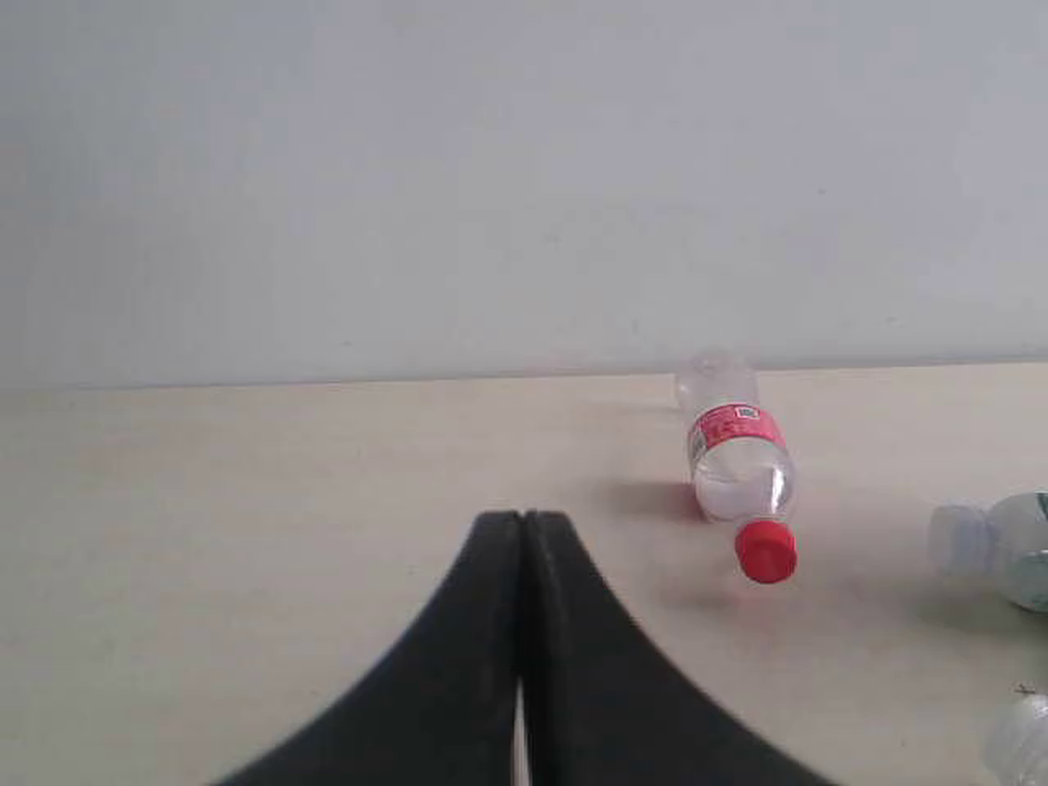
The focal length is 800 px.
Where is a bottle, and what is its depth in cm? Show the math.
Pixel: (744, 475)
Endpoints: (694, 486), (785, 450)
Size in pixels = sqrt((785 - 694)^2 + (486 - 450)^2) = 98 px
Physical size ≈ 5.8 cm
Depth = focal length * physical size / size in pixels = 800 * 5.8 / 98 = 47.3 cm
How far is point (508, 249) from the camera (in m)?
0.671
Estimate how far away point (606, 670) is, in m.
0.076
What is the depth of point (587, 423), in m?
0.636
